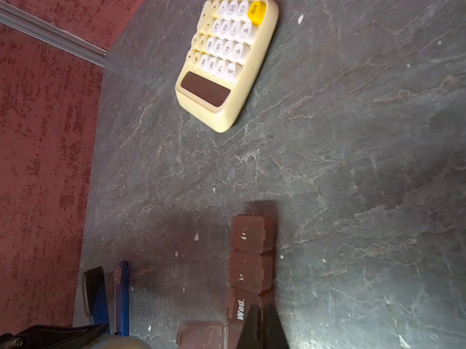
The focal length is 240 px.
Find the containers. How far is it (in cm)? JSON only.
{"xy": [251, 257], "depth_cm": 19.3}
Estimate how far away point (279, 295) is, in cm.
19.8
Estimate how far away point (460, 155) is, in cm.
13.1
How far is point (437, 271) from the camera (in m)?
0.132
